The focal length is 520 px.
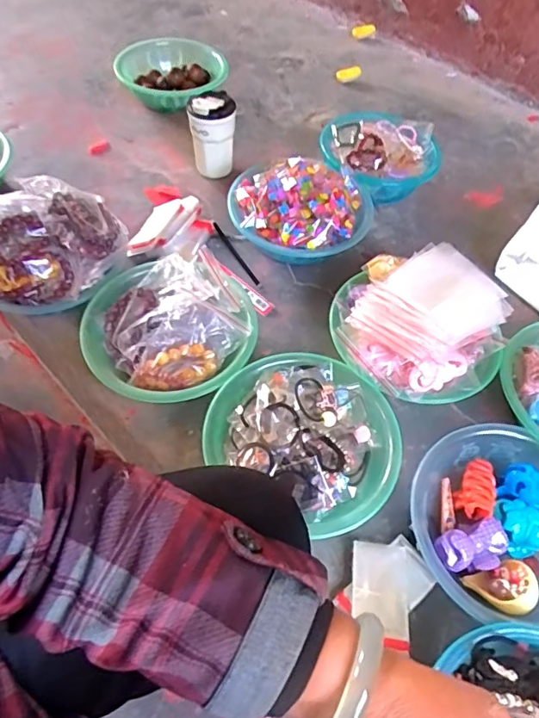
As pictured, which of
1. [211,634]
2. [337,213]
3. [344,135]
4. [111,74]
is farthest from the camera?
[111,74]

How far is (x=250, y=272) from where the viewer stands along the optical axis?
903 millimetres

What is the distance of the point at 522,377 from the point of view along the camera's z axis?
2.297ft

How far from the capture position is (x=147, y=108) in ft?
3.582

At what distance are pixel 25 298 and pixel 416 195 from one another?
2.394ft

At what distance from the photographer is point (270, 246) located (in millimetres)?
817

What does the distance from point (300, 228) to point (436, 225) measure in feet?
1.056

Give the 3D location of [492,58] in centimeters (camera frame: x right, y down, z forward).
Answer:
(51.5, -69.3, 119.4)

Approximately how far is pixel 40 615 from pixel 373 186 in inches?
33.32

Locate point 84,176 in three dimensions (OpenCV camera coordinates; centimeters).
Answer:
(-37.7, -37.3, 105.7)

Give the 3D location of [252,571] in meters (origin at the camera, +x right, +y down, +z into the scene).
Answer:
(-0.009, 0.120, 0.293)

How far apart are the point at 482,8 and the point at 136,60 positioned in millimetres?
767

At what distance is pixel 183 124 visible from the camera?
1.099 meters

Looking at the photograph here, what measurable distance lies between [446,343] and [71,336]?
544 millimetres

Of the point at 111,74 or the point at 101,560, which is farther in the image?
the point at 111,74

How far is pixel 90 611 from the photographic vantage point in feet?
0.922

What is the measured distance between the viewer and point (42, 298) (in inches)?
30.47

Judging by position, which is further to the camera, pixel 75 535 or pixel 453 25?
pixel 453 25

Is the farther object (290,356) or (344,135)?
(344,135)

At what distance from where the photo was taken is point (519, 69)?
3.851 feet

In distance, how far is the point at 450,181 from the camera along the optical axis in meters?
1.049

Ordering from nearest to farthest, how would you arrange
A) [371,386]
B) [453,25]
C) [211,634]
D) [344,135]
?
[211,634] → [371,386] → [344,135] → [453,25]

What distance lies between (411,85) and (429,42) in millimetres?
207
